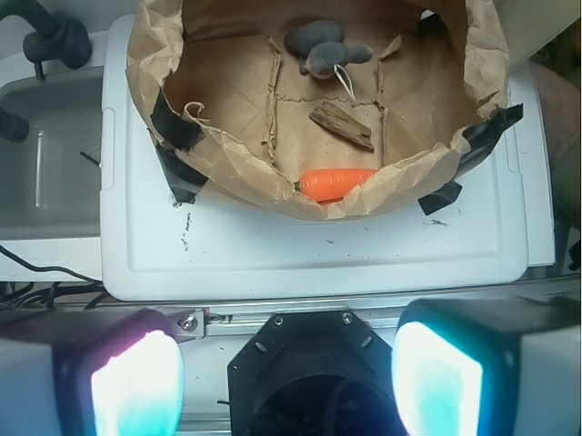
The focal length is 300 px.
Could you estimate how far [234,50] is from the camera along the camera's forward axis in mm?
291

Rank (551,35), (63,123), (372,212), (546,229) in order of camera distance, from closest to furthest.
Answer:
(372,212), (551,35), (546,229), (63,123)

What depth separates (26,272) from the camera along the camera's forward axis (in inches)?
12.35

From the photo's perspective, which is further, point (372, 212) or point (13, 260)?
point (13, 260)

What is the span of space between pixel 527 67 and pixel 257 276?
35.9 centimetres

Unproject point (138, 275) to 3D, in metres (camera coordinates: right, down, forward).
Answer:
(-0.136, 0.052, 0.292)

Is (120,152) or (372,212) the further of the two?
(120,152)

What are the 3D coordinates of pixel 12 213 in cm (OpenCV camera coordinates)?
(-31.9, -1.0, 33.6)

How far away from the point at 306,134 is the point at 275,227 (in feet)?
0.310

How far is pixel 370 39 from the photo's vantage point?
11.43 inches

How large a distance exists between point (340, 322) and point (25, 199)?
392mm

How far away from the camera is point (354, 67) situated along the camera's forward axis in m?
0.290

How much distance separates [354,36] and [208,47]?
14.6 cm

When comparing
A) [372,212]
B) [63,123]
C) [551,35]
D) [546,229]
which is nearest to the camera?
[372,212]

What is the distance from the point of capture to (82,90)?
1.059 feet

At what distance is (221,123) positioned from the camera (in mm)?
290

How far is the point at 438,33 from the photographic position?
0.888ft

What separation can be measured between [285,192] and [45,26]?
308mm

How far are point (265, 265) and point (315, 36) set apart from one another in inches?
8.49

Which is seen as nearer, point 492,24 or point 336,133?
point 492,24

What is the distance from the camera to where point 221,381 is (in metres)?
0.291

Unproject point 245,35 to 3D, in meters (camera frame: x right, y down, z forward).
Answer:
(-0.032, -0.188, 0.293)

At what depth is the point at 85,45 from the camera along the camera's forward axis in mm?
299
